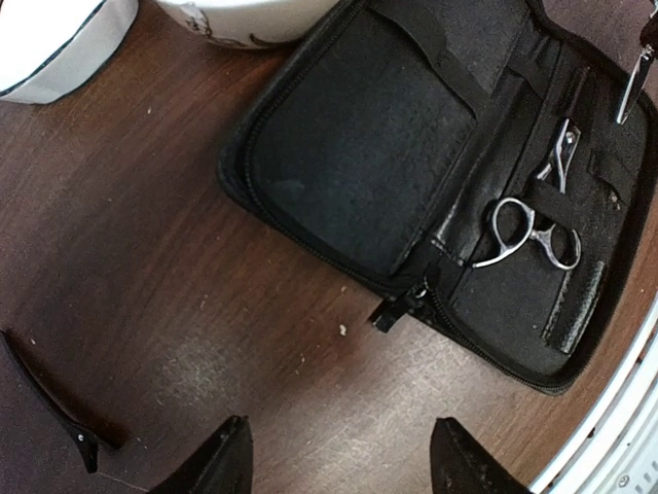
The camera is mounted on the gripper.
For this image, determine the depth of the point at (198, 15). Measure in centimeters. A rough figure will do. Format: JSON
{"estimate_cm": 11}
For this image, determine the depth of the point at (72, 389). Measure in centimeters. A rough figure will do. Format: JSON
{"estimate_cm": 15}
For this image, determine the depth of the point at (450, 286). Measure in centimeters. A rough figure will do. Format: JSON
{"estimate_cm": 16}
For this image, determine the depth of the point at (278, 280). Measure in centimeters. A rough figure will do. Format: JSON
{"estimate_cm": 16}
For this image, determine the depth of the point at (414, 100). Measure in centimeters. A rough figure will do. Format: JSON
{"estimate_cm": 14}
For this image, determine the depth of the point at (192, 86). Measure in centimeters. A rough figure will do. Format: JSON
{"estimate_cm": 17}
